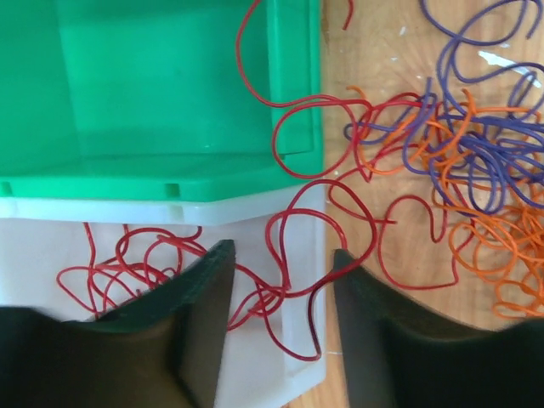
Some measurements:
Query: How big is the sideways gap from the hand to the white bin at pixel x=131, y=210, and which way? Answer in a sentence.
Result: I need to move sideways to line up with the white bin at pixel x=131, y=210, and the move is 6.8 cm to the left.
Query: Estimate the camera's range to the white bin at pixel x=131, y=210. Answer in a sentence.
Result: From where the picture was taken, the white bin at pixel x=131, y=210 is about 16.1 cm away.
